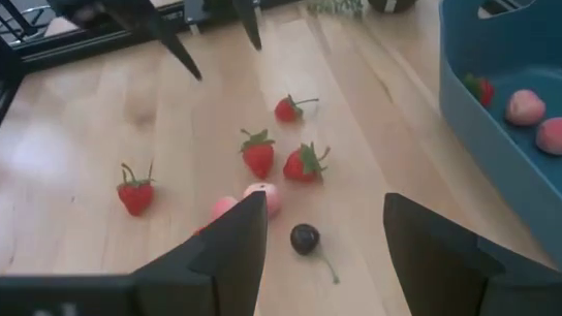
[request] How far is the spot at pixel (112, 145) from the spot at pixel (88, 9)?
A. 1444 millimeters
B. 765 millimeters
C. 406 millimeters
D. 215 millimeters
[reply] D
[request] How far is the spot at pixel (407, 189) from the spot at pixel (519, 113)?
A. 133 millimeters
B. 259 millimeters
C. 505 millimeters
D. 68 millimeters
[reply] A
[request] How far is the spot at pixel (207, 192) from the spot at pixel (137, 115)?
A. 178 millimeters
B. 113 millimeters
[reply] A
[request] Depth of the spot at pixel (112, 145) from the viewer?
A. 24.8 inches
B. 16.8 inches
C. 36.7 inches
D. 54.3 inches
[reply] B
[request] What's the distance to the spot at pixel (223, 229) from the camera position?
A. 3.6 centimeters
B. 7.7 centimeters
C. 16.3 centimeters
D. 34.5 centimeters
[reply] B
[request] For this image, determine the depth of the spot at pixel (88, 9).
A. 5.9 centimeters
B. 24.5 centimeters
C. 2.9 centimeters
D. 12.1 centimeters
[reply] B
